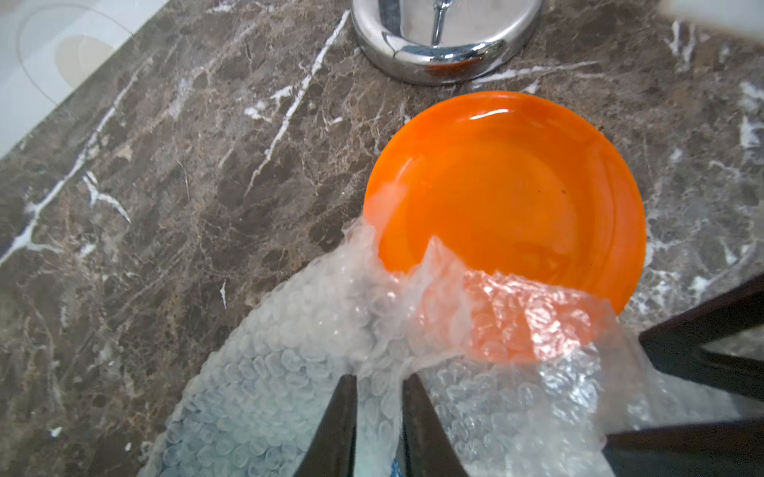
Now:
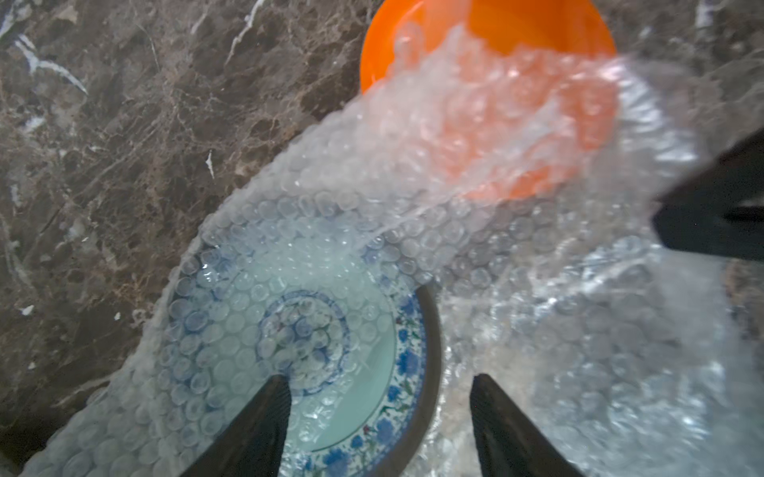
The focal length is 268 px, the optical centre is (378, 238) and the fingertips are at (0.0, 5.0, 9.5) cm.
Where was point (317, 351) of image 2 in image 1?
out of view
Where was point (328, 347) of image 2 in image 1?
out of view
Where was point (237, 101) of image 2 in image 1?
[252, 231]
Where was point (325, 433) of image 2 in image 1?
out of view
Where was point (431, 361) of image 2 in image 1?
out of view
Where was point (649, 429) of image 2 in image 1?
out of view
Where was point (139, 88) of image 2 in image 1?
[171, 218]
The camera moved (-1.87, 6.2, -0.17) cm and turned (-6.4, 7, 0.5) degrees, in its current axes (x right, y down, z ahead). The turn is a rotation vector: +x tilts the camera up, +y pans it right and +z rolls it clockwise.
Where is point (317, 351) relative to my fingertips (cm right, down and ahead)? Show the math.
In image 1: out of view, so can't triangulate
Depth by eye ≈ 14.7 cm
Right of the camera ≈ -3.4 cm
Down from the camera ≈ 5.9 cm
Offset = (right, down, depth) - fingertips = (-3.4, 5.9, 14.7) - (0.0, 5.0, 9.5) = (-3.4, 0.9, 5.2) cm
Between the fingers? no
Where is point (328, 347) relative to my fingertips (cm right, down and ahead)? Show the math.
In image 1: out of view, so can't triangulate
Depth by eye ≈ 14.8 cm
Right of the camera ≈ -2.8 cm
Down from the camera ≈ 5.6 cm
Offset = (right, down, depth) - fingertips = (-2.8, 5.6, 14.8) - (0.0, 5.0, 9.5) = (-2.8, 0.6, 5.3) cm
Between the fingers? no
